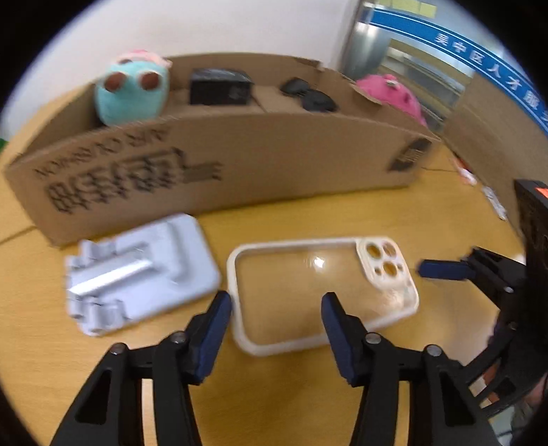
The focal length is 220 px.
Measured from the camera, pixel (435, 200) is 25 cm away.
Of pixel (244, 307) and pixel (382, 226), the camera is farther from pixel (382, 226).
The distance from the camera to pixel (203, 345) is 7 cm.
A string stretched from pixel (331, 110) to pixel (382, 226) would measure 21 cm.
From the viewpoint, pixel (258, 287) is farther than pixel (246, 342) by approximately 2 cm.
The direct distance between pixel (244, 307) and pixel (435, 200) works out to 29 cm.
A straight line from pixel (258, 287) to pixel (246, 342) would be 4 cm long.
